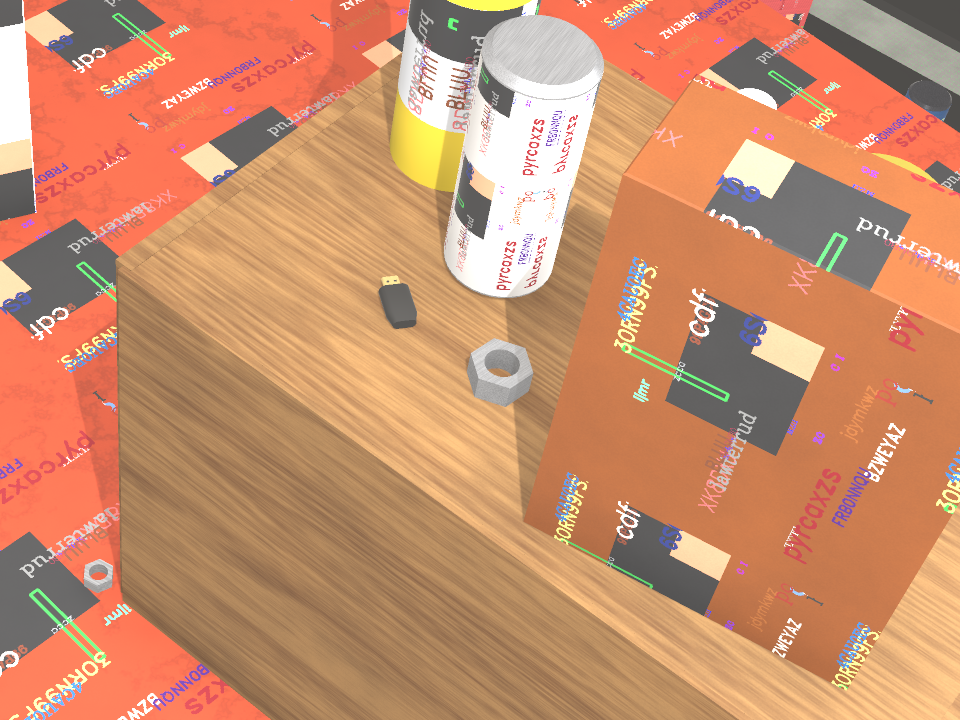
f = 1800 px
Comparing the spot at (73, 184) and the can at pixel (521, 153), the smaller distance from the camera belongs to the can at pixel (521, 153).
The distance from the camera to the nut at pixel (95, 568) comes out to 41 inches.
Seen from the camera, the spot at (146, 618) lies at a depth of 41 inches.
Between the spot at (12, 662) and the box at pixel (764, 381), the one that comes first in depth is the box at pixel (764, 381).
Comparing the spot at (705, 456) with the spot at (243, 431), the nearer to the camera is the spot at (705, 456).
